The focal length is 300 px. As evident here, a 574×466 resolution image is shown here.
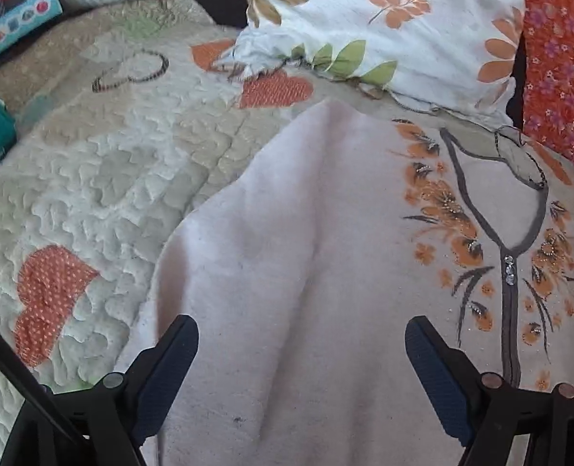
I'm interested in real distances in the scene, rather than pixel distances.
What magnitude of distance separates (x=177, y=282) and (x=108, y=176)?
132 mm

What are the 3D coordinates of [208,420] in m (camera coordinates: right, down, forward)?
(-0.041, 0.094, 0.122)

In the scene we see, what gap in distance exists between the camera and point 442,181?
259 mm

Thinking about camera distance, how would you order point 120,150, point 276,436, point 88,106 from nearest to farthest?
point 276,436
point 120,150
point 88,106

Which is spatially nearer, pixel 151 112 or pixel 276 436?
pixel 276 436

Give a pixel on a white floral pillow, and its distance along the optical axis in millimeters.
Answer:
(381,2), 261 millimeters

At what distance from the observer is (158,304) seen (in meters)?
0.145

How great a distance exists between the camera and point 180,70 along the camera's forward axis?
31.4 centimetres

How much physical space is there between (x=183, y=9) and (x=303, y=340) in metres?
0.594

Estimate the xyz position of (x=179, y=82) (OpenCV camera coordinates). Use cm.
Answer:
(-12.9, -17.8, 29.9)

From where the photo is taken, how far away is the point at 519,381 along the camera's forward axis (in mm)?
149

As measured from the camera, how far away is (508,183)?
0.270 m

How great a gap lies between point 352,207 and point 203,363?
0.162 m

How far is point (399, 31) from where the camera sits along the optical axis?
27.3cm

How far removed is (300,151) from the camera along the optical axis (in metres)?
0.201

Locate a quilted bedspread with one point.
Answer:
(113, 184)

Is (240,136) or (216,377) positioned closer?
(216,377)

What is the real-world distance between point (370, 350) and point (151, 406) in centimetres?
14.2

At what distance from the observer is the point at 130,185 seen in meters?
0.213

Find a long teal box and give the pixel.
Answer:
[3, 30]
